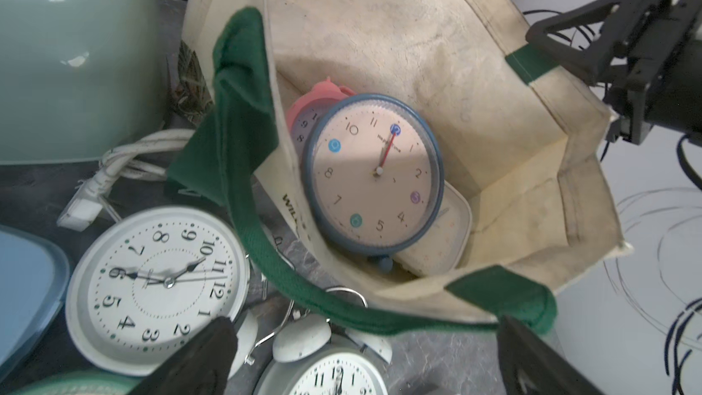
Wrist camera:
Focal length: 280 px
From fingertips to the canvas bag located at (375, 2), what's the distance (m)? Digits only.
0.27
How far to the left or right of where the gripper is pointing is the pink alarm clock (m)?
0.04 left
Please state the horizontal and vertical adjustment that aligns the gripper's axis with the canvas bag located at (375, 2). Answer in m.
0.01 right, 0.10 up
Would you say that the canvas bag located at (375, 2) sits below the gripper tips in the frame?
no
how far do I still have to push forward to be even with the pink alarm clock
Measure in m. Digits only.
0.24
